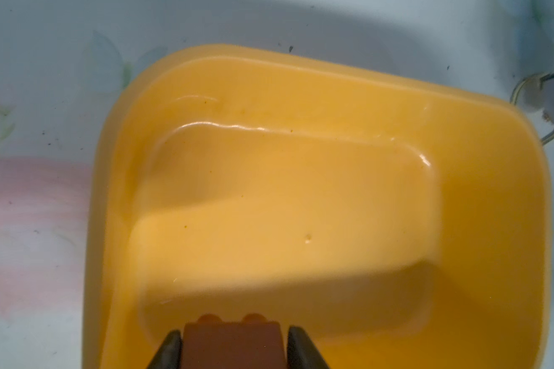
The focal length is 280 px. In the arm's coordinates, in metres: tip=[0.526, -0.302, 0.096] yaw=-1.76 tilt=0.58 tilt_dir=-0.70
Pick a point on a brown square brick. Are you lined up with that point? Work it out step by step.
Brown square brick: at (234, 365)
Spot straight below the gripper: (236, 331)
Offset right in the image ~ -0.006 m
Offset up in the image ~ 0.000 m
Image right, in the arm's axes = (cos(yaw), sin(yaw)) = (cos(-1.76), sin(-1.76)) = (-0.188, -0.982)
Image up, in the arm's axes = (-sin(yaw), cos(yaw)) = (0.982, -0.188)
Move = offset right * image right + offset up * image up = -0.006 * (-0.188, -0.982) + 0.000 * (0.982, -0.188) = (0.001, 0.006) m
Goal = tip + move = (0.526, -0.302) + (0.001, 0.006) = (0.527, -0.296) m
Length of the move = sqrt(0.001**2 + 0.006**2) = 0.006 m
Lined up (within 0.02 m)? 0.006 < 0.02, so yes
